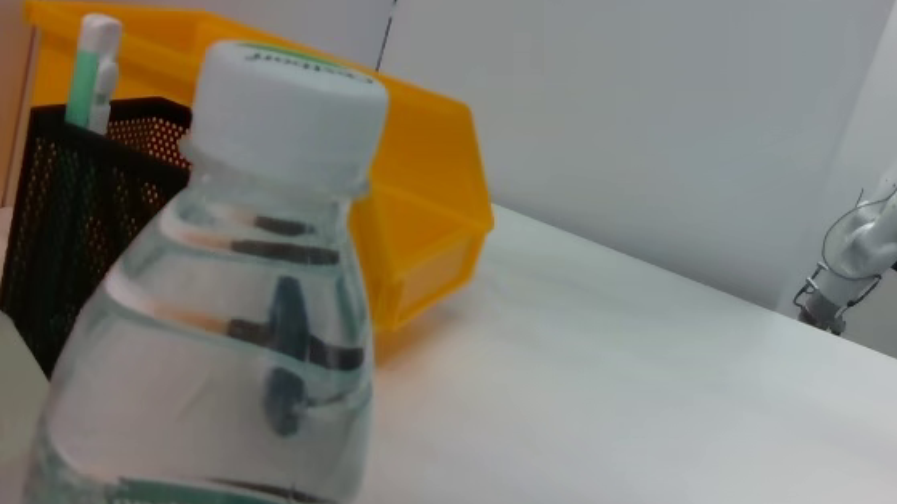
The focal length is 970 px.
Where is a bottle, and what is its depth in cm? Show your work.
Pixel: (201, 438)
Opposite edges: (91, 301), (370, 352)
Size in pixels = √((370 − 91)² + (352 − 301)²) = 284 px
Physical size ≈ 4.8 cm
Depth = focal length × physical size ÷ size in pixels = 970 × 4.8 ÷ 284 = 16.4 cm
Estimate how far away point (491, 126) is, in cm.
85.1
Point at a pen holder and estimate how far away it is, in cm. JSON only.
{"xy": [90, 190], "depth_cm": 33.9}
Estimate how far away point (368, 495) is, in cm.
37.6
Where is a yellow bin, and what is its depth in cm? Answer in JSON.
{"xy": [422, 223], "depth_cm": 54.0}
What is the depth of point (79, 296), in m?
0.35
